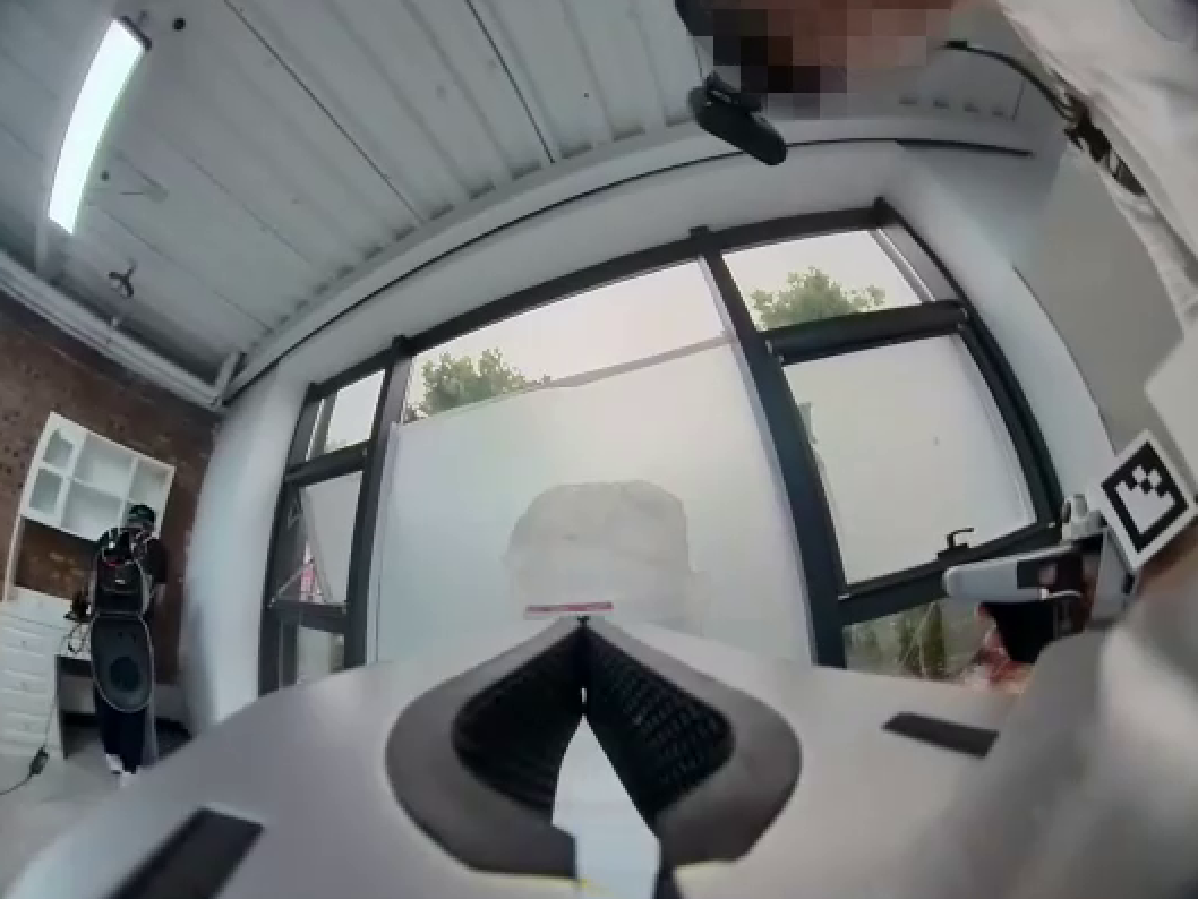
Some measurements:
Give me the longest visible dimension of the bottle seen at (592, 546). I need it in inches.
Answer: 9.9 in.
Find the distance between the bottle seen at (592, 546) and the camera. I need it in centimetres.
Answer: 41.1 cm.
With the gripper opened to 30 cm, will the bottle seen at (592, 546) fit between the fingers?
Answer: Yes.
